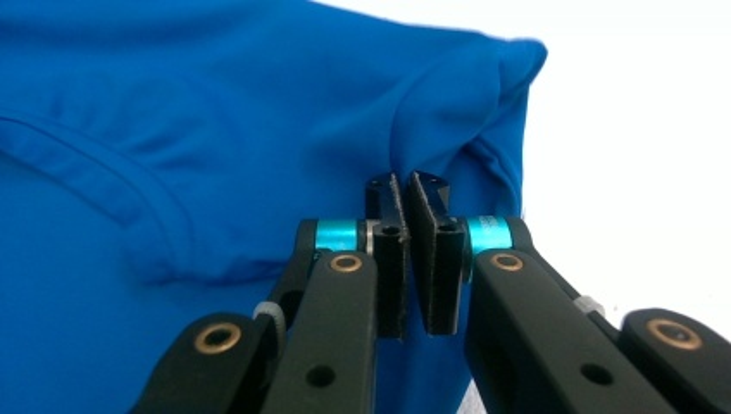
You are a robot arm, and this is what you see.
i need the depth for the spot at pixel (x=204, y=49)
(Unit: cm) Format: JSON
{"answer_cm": 17}
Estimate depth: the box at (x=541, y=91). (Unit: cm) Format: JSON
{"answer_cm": null}
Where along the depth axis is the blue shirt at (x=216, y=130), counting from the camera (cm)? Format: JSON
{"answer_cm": 16}
